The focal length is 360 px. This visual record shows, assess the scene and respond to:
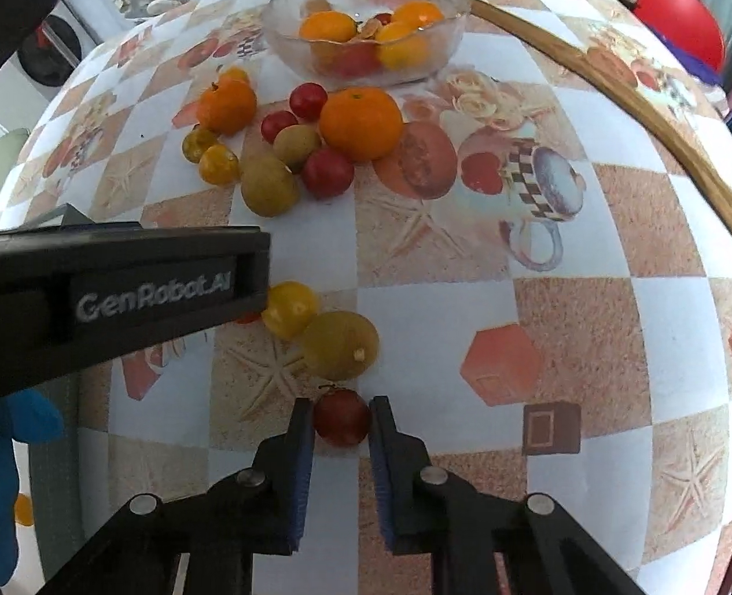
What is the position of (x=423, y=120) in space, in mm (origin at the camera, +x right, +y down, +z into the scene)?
(32, -96, 174)

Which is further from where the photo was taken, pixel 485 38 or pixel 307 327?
pixel 485 38

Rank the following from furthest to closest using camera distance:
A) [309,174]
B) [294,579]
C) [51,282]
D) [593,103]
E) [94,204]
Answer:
[94,204] > [593,103] > [309,174] > [294,579] > [51,282]

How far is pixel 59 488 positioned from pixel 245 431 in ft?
0.392

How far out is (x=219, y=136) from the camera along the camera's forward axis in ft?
0.628

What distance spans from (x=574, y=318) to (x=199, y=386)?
162 millimetres

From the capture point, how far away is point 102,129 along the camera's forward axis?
9.09 inches

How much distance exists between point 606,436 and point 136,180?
0.294 metres

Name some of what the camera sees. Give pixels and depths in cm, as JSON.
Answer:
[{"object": "yellow tomato", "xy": [291, 309], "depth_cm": 12.8}, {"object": "checked desk", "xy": [550, 330], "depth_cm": 12.9}, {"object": "small red tomato", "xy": [341, 419], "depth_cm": 11.4}, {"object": "yellow-green fruit", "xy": [341, 345], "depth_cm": 11.9}]

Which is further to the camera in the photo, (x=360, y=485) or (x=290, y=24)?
(x=290, y=24)

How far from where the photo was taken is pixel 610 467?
10.7cm

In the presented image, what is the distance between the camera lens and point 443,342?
13.3 centimetres

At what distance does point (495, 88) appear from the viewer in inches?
7.02

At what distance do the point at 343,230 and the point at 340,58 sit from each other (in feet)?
0.304

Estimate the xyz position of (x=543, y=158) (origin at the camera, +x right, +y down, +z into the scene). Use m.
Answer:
(0.092, -0.072, 0.157)

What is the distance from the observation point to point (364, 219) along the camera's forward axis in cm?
15.6

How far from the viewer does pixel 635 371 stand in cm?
11.8

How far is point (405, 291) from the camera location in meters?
0.142
